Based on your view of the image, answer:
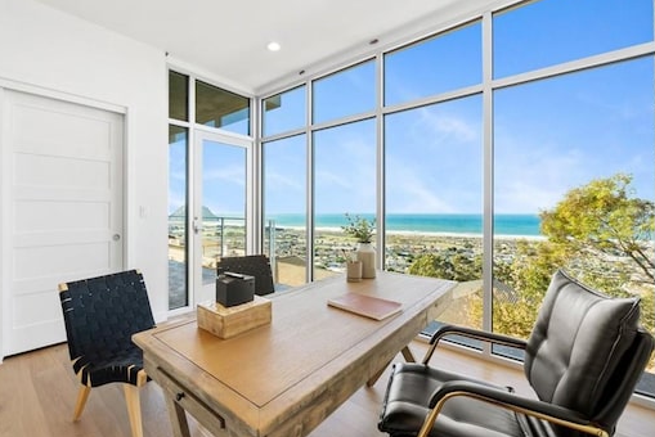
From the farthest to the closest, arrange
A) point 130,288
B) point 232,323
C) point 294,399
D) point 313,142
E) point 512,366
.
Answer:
1. point 313,142
2. point 512,366
3. point 130,288
4. point 232,323
5. point 294,399

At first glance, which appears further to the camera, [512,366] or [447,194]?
[447,194]

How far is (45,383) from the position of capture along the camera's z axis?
6.61 ft

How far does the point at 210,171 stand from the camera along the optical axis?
12.7 feet

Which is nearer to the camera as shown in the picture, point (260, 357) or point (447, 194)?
point (260, 357)

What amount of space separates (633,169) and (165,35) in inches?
155

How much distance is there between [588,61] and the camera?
7.64 ft

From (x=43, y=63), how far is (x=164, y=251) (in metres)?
1.93

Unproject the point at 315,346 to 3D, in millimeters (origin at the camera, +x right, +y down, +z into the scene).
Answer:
(-48, 461, 1114)

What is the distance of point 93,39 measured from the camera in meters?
2.71

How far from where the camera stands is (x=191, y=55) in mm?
3324

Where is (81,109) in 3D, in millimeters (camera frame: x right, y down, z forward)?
(-2296, -1009, 2728)

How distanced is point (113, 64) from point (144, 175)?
3.51ft

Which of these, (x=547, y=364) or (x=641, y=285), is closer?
(x=547, y=364)

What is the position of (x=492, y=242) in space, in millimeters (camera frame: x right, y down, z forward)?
(1323, 199, 2678)

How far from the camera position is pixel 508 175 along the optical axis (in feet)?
8.75

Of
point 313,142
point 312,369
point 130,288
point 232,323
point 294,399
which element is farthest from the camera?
point 313,142

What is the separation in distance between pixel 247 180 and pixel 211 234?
91 centimetres

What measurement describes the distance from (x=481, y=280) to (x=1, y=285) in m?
3.89

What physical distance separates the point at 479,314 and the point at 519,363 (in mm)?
426

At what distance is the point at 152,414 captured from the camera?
5.87 feet

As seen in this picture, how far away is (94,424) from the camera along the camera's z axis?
165 cm

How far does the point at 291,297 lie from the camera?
1.69 metres
